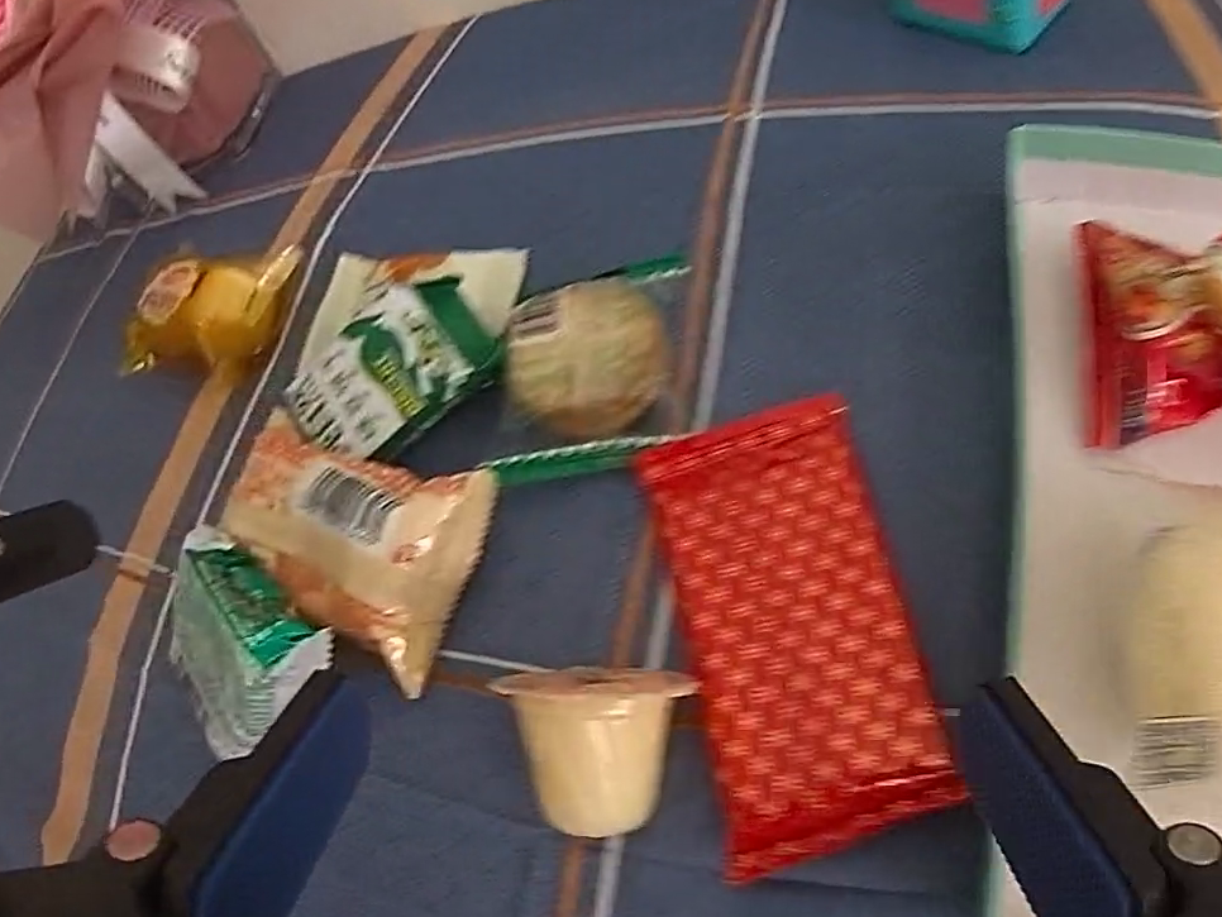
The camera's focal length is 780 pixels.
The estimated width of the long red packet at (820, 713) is 5.4 cm.
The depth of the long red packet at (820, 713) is 17.2 cm.
